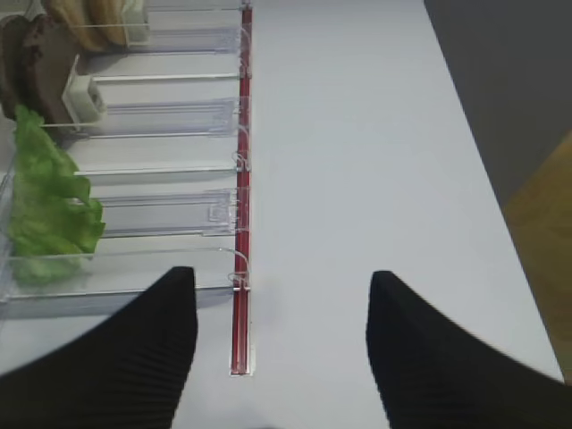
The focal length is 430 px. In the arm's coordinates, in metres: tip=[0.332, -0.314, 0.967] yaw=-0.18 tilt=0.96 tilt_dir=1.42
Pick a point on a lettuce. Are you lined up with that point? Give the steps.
Lettuce: pixel (56, 218)
Going straight down, the gripper lands at: (297, 397)
Error right in the picture ≈ -0.150 m
Error up in the picture ≈ 0.097 m
Picture right, in the arm's axes = (cos(yaw), sin(yaw)) = (cos(-0.18), sin(-0.18)) = (0.984, -0.179)
Picture up, in the arm's axes = (-sin(yaw), cos(yaw)) = (0.179, 0.984)
Move = error right · picture right + error up · picture up = -0.150 · (0.984, -0.179) + 0.097 · (0.179, 0.984) = (-0.130, 0.122) m
Goal = tip + move = (0.332, -0.314) + (-0.130, 0.122) = (0.202, -0.192) m
Distance to move = √((-0.130)² + 0.122²) = 0.178 m
Lined up (within 0.02 m)? 0.178 ≥ 0.02, so no
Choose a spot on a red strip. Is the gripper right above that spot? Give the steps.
Red strip: pixel (239, 368)
Going straight down, the gripper lands at: (297, 397)
Error right in the picture ≈ -0.037 m
Error up in the picture ≈ 0.017 m
Picture right, in the arm's axes = (cos(yaw), sin(yaw)) = (cos(-0.18), sin(-0.18)) = (0.984, -0.179)
Picture up, in the arm's axes = (-sin(yaw), cos(yaw)) = (0.179, 0.984)
Move = error right · picture right + error up · picture up = -0.037 · (0.984, -0.179) + 0.017 · (0.179, 0.984) = (-0.033, 0.023) m
Goal = tip + move = (0.332, -0.314) + (-0.033, 0.023) = (0.299, -0.291) m
Distance to move = √((-0.033)² + 0.023²) = 0.040 m
Lined up (within 0.02 m)? 0.040 ≥ 0.02, so no
